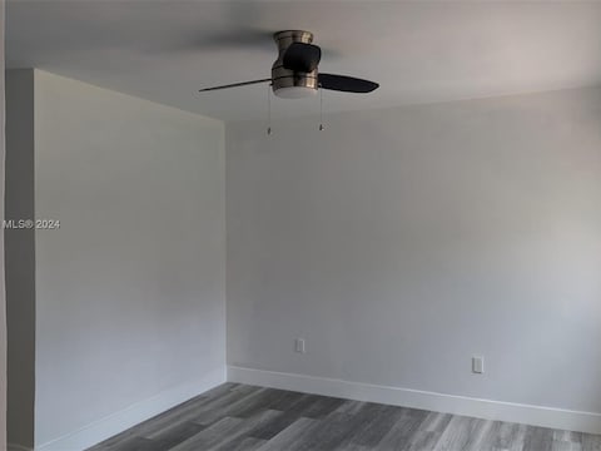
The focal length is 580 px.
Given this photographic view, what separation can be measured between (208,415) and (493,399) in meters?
2.19

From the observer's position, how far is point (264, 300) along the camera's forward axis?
520cm

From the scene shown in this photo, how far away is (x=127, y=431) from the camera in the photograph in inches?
164

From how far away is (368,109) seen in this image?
15.5 feet

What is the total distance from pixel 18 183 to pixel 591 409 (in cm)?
410

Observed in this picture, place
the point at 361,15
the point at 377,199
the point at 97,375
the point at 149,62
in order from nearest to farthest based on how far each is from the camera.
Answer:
1. the point at 361,15
2. the point at 149,62
3. the point at 97,375
4. the point at 377,199

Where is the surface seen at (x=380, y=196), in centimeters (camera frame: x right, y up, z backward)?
(65, 24, -470)

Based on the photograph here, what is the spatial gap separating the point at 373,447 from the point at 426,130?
2.37 m

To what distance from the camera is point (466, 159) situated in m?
4.37

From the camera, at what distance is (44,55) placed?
316cm

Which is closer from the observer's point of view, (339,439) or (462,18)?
(462,18)

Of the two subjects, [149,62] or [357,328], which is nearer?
[149,62]

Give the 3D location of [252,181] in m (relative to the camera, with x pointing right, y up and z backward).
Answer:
(-0.44, 0.40, -5.22)

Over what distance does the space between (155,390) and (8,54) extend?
8.73ft

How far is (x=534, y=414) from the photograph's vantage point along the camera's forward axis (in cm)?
419

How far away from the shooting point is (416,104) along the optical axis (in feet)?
14.8

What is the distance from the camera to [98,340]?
3963 mm

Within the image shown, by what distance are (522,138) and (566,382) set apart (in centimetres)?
177

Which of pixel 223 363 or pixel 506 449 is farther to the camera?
pixel 223 363

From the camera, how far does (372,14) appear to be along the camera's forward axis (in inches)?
99.6

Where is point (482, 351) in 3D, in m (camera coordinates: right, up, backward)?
(1.38, -0.95, -4.36)

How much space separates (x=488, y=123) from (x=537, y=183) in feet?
1.86

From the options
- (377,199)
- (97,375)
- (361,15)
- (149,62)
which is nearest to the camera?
(361,15)
